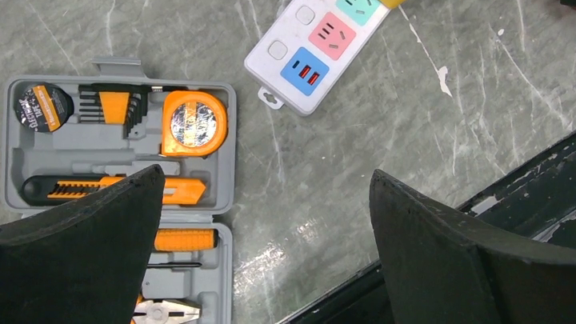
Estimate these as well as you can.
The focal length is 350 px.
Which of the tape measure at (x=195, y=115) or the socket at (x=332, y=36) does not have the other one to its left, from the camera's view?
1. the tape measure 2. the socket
1
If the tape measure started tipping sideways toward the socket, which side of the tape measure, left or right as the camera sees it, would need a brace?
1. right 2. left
1
